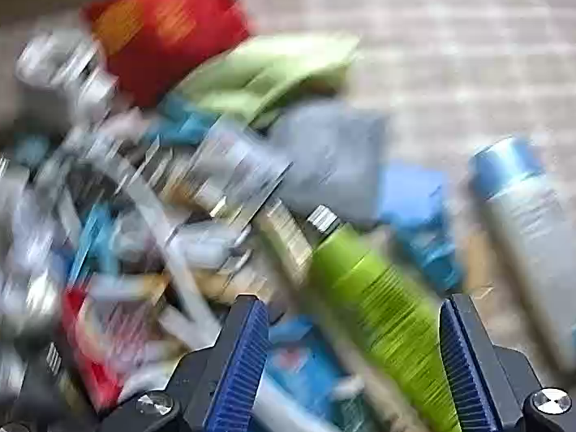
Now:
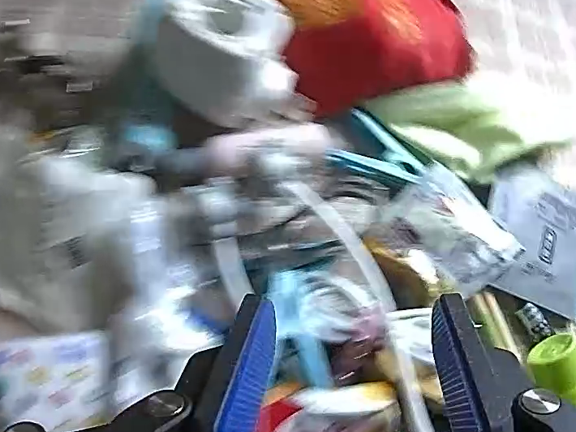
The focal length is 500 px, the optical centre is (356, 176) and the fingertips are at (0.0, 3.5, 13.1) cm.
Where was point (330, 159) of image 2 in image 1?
[146, 134]
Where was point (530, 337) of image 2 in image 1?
[320, 236]
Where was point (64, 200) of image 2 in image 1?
out of view
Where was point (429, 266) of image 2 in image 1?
[215, 194]
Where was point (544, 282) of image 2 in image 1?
[329, 192]
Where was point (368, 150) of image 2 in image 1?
[179, 120]
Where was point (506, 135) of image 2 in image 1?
[275, 80]
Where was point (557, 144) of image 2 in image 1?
[325, 74]
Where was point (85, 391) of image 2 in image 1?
out of view
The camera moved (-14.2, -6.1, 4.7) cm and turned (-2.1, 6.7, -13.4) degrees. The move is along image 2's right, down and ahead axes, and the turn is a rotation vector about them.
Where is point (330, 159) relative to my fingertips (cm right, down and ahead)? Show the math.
Match in image 1: (146, 134)
Lens distortion: too large to triangulate
Depth ≈ 22.4 cm
Right of the camera = (x − centre x) × depth ÷ focal length = (330 − 356) × 22.4 ÷ 500 = -1.2 cm
Down from the camera = (y − centre y) × depth ÷ focal length = (159 − 176) × 22.4 ÷ 500 = -0.8 cm
Offset = (right, down, depth) − fingertips = (-1.2, -0.8, 22.4) − (0.0, 3.5, 13.1) = (-1.2, -4.3, 9.3) cm
Between the fingers? no
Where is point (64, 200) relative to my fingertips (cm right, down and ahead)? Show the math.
Match in image 1: out of view, so can't triangulate
Depth ≈ 16.5 cm
Right of the camera ≈ -11.0 cm
Down from the camera ≈ 0.9 cm
Offset = (right, down, depth) − fingertips = (-11.0, 0.9, 16.5) − (0.0, 3.5, 13.1) = (-11.0, -2.6, 3.4) cm
Between the fingers? no
